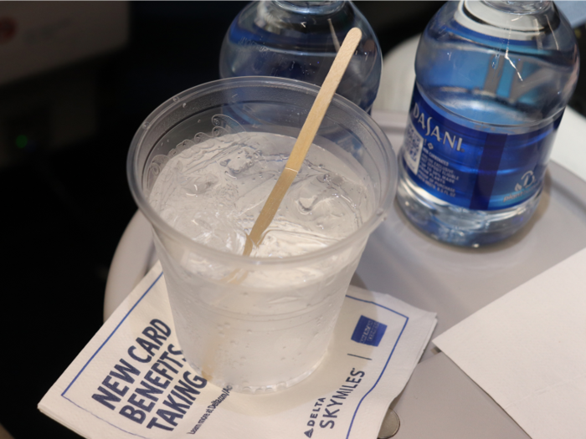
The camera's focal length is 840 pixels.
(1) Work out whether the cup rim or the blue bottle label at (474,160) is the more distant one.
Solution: blue bottle label
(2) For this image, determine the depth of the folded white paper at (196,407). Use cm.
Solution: 29.7
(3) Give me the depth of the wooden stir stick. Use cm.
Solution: 27.8
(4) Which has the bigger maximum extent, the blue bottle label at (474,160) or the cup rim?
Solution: cup rim
